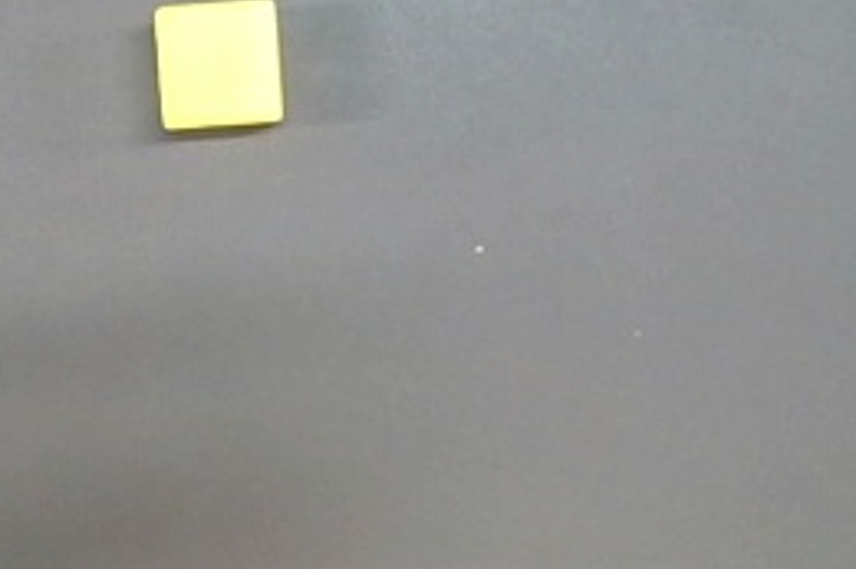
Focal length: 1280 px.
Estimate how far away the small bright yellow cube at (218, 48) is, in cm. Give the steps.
Actual size ≈ 5.0 cm
Endpoints: (215, 1), (223, 126)
Apparent size = √((223 - 215)² + (126 - 1)²) = 125 px
Depth = focal length × actual size / apparent size = 1280 × 5.0 / 125 = 51.2 cm
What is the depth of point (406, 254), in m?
0.574
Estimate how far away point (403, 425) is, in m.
0.587
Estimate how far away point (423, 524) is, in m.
0.595
